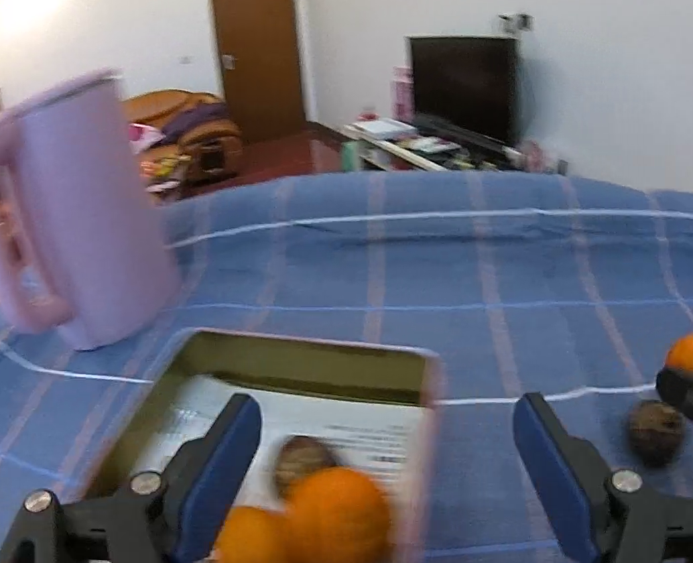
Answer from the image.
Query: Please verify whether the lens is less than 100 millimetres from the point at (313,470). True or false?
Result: false
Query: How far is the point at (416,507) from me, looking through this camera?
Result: ~131 millimetres
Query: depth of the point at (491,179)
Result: ~345 millimetres
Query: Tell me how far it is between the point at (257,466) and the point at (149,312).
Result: ~191 millimetres
